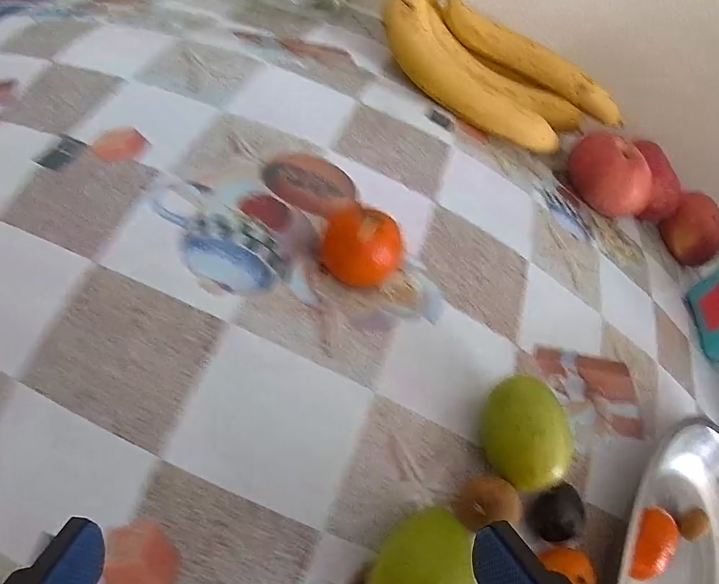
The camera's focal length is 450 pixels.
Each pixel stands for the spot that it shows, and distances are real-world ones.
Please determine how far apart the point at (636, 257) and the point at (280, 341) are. Roughly 315 millimeters.
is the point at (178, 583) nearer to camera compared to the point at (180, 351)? Yes.
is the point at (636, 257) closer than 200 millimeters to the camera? No.
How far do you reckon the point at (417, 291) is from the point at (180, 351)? Roughly 115 millimeters.
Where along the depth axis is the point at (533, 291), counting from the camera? Roughly 250 millimeters.
